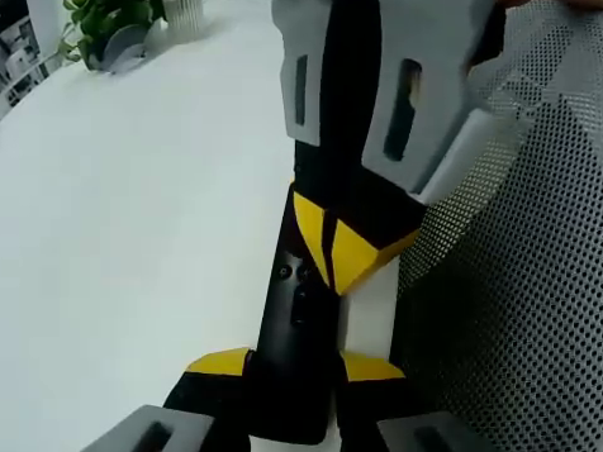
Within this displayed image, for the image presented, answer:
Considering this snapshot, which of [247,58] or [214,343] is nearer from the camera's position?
[214,343]

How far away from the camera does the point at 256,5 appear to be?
0.641 m

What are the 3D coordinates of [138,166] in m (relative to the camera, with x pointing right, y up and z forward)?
(-0.141, 0.051, 0.198)

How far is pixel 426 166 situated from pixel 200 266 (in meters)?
0.132

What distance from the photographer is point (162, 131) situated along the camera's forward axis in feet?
0.742

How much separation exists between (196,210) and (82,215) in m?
0.111

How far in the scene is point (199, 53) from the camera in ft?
1.169

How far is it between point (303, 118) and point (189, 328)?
118mm

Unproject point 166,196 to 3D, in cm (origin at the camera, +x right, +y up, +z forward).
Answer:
(-9.9, 2.1, 17.8)

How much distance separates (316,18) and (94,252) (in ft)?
0.639

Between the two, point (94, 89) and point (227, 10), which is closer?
point (94, 89)

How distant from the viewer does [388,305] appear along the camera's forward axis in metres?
0.137

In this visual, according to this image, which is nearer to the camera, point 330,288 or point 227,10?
point 330,288

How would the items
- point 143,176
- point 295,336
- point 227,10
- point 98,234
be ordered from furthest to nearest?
point 227,10
point 143,176
point 98,234
point 295,336

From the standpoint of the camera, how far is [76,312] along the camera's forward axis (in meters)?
0.124

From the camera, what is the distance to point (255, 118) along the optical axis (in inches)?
9.12

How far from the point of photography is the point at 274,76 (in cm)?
28.5

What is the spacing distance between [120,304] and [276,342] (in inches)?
3.90

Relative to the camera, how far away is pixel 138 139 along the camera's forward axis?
0.723 ft

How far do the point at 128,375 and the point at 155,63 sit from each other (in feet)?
1.515

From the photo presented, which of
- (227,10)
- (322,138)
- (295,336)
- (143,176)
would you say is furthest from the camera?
(227,10)

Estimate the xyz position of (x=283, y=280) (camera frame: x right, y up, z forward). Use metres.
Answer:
(-0.009, -0.028, 0.135)

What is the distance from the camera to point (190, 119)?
0.235 meters
